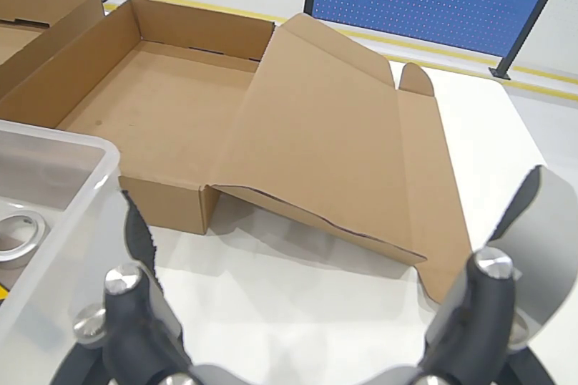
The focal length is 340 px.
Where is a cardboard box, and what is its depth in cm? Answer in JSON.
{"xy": [310, 134], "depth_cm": 36.0}
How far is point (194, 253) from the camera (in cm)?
30.1
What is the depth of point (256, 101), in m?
0.35
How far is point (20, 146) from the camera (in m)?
0.25
